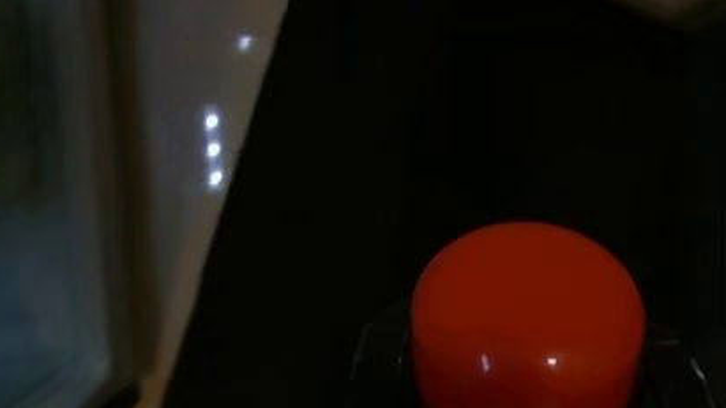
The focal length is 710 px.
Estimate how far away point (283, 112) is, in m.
0.588
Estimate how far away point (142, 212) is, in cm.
57.5
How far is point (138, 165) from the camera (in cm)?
57.4
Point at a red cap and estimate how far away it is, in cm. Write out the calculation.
Position in the image: (525, 313)
Opposite edges: (423, 400), (627, 400)
Size in the image = 627 − 423 = 204 px
Physical size ≈ 2.1 cm
Distance = focal length × physical size ÷ size in the image = 710 × 2.1 ÷ 204 = 7.3 cm
